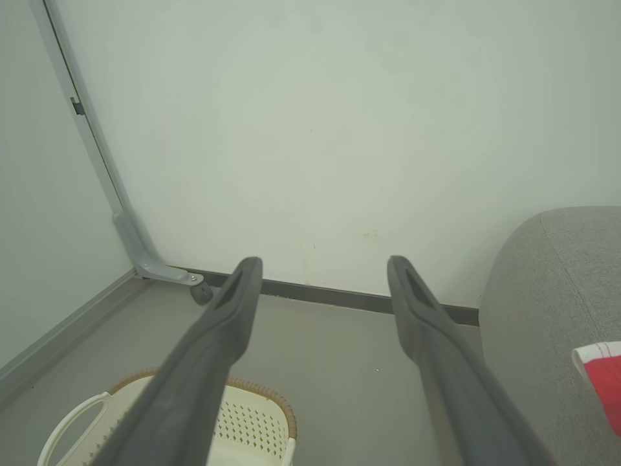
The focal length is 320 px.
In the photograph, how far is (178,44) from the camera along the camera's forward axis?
625 mm

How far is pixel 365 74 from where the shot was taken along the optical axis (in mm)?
531

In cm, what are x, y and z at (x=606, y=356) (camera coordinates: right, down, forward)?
(16.6, 6.9, 15.4)

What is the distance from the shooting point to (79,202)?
0.77 meters

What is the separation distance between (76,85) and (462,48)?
2.606ft

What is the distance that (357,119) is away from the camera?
1.866 ft

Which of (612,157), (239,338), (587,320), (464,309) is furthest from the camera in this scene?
(464,309)

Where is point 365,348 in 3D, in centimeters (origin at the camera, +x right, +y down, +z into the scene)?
(12.2, 25.4, 66.9)

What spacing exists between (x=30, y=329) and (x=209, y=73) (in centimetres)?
65.4

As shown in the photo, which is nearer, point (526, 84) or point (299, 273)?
point (526, 84)

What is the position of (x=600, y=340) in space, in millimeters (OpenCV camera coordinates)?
(258, 95, 246)

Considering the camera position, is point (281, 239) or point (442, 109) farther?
point (281, 239)

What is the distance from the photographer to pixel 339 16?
0.51 m

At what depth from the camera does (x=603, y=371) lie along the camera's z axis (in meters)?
0.15

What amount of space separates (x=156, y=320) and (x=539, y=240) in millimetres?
852

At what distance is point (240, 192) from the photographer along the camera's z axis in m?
0.74

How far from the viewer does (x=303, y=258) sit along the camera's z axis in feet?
2.51

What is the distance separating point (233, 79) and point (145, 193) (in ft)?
1.32

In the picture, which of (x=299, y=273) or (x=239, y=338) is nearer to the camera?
(x=239, y=338)

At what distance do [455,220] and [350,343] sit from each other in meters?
0.35

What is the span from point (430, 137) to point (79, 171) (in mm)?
772

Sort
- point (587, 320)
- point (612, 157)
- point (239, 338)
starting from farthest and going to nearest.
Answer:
point (612, 157)
point (587, 320)
point (239, 338)

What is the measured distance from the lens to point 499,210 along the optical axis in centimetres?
54.8
